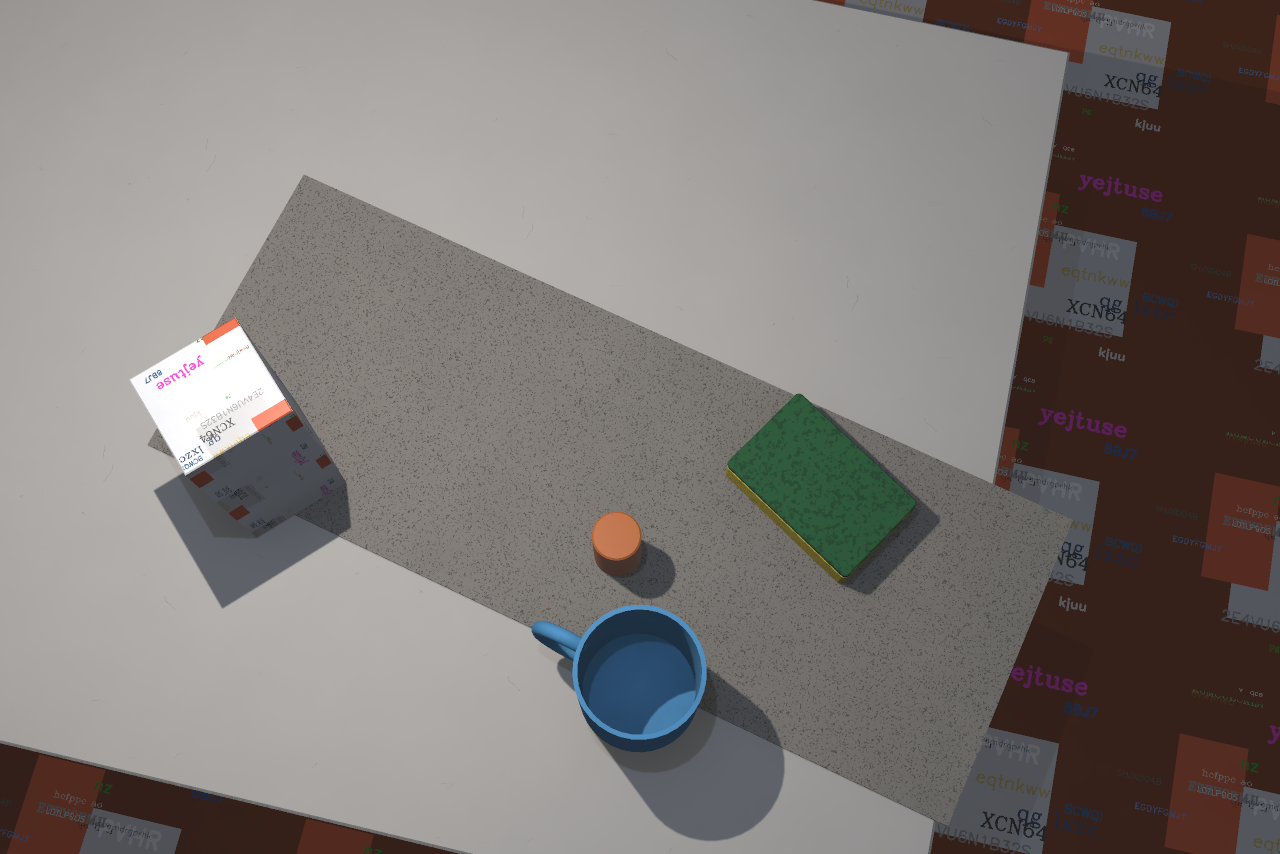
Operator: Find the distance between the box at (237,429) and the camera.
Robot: Somewhere near 36.7 inches.
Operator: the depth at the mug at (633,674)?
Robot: Estimated at 42.3 inches.
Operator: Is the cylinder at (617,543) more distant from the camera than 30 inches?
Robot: yes
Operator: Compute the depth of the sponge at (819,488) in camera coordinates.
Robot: Depth: 42.5 inches.
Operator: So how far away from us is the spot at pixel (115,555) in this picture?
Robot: That's 43.3 inches.
